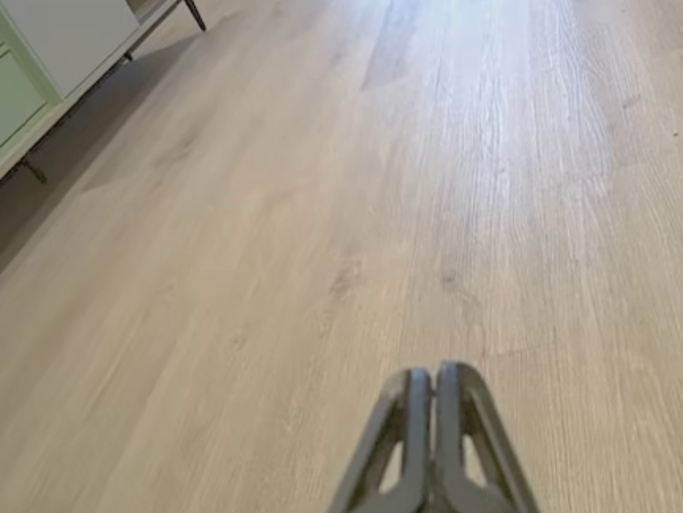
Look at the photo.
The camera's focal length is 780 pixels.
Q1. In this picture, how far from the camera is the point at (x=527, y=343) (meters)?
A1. Looks like 0.81m.

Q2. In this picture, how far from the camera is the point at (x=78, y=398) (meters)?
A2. Looks like 1.16m.

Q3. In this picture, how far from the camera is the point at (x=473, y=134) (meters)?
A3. Looks like 1.26m.

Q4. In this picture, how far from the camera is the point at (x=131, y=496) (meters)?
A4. Looks like 0.92m.

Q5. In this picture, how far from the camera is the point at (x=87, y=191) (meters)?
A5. Looks like 1.93m.

